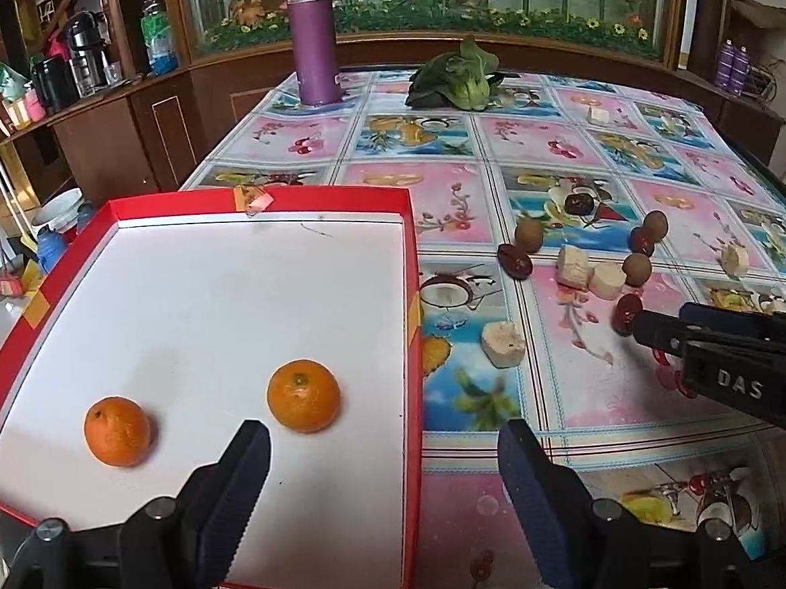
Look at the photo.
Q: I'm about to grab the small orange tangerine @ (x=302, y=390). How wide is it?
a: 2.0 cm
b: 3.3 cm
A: b
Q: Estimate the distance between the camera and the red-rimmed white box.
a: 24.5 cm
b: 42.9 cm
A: a
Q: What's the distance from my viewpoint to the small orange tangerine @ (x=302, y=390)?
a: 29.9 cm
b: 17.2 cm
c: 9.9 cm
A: b
